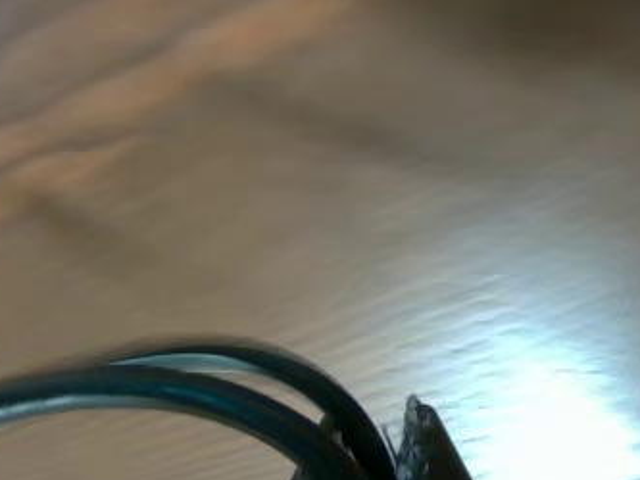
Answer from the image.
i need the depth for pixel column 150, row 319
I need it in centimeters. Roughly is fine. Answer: 23cm
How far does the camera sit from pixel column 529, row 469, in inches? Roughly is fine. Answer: 8in
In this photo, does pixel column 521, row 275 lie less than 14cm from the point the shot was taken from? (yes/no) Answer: no
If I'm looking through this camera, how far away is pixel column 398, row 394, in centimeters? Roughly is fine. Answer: 20cm
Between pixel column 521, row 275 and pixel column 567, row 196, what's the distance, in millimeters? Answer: 26mm
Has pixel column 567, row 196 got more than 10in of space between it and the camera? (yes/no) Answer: no
